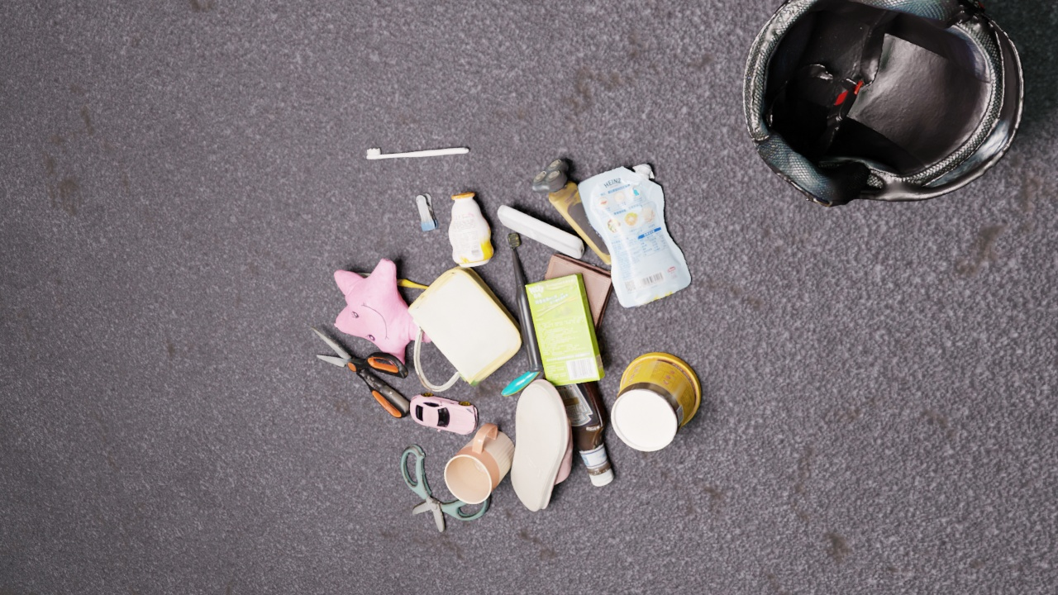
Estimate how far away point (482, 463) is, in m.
1.181
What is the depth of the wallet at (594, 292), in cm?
113.0
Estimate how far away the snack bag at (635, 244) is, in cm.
105.0
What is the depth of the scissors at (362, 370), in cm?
129.5
